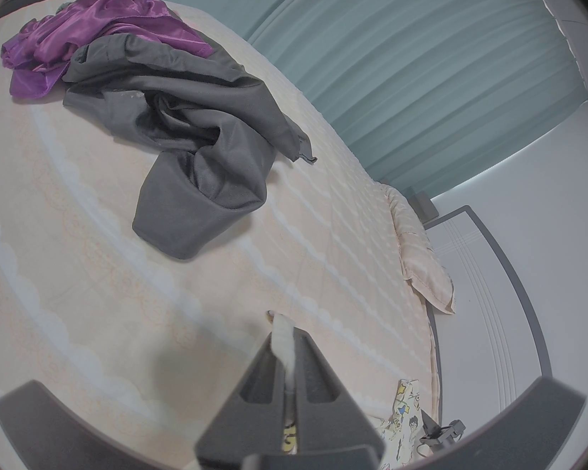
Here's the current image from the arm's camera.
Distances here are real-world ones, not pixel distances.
the point at (423, 275)–the point at (153, 216) distance:
30.5 inches
measured depth of the point at (329, 195):
15.5 inches
the point at (355, 312) compared to the point at (153, 216), nearer:
the point at (153, 216)
the point at (421, 290) z distance from camera:
24.5 inches
the point at (423, 275) distance from lens:
23.3 inches
the point at (411, 166) compared to the point at (183, 214), nearer:
the point at (183, 214)
